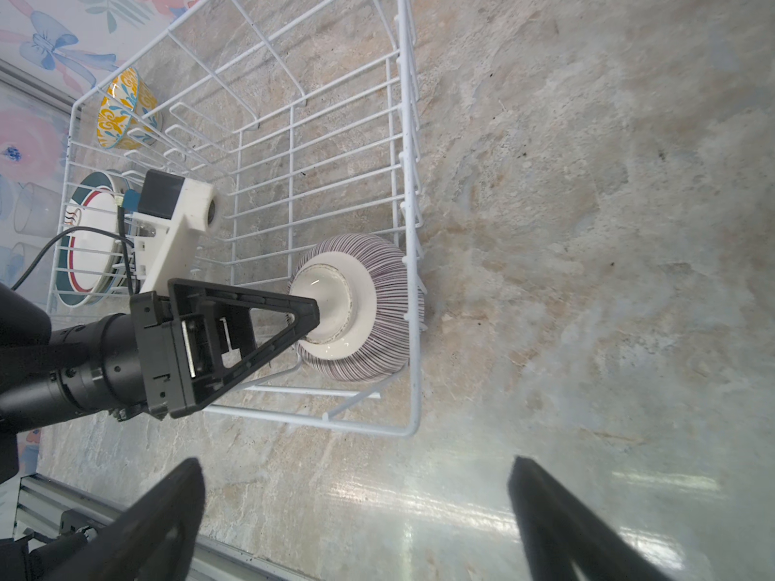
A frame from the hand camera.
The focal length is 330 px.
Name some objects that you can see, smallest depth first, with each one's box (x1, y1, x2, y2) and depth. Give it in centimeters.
1. white wire dish rack: [47, 0, 426, 436]; 36.9 cm
2. white plate: [55, 171, 129, 308]; 51.2 cm
3. yellow patterned cup: [97, 67, 163, 150]; 53.1 cm
4. clear drinking glass: [14, 183, 61, 238]; 68.1 cm

